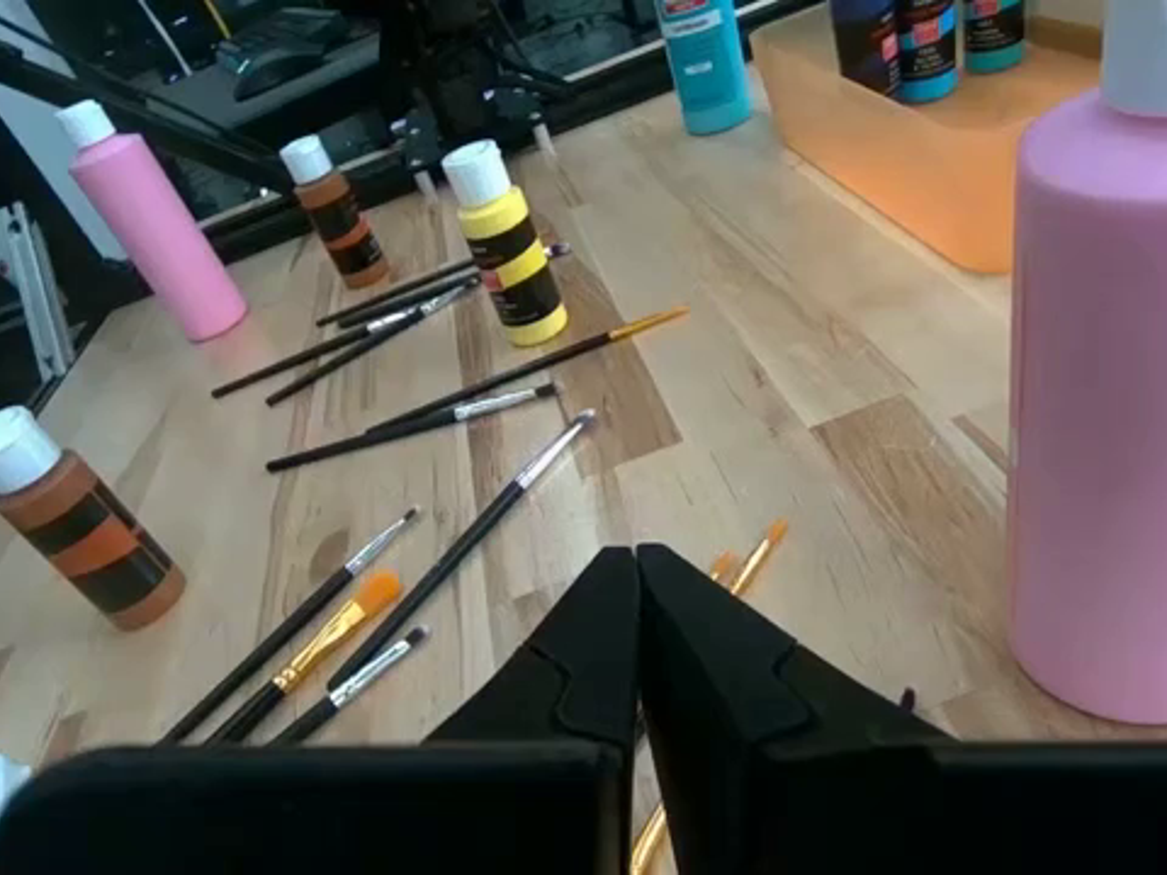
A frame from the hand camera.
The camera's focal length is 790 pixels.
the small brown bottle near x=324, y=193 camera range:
51.1 cm
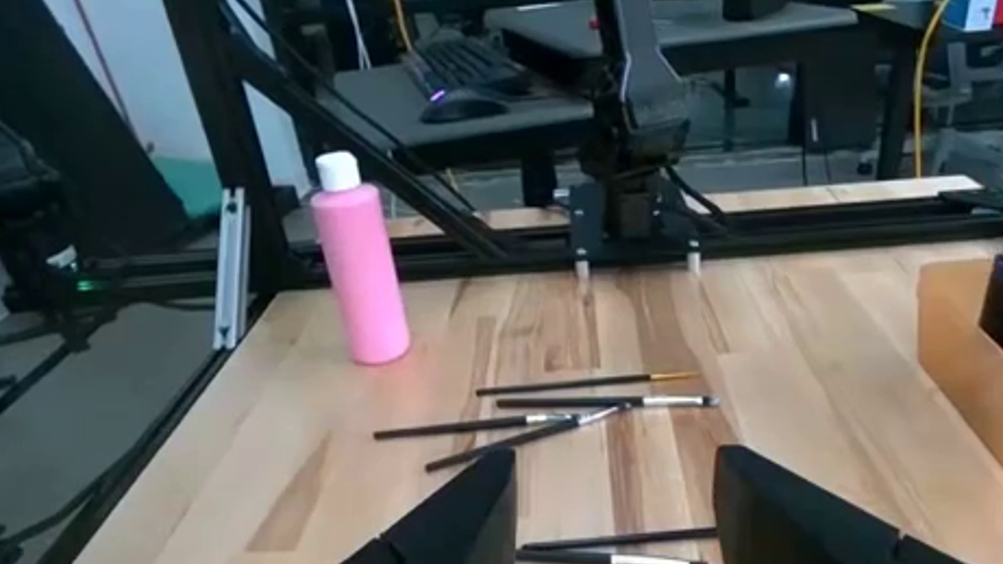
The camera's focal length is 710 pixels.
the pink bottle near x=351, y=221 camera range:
50.7 cm
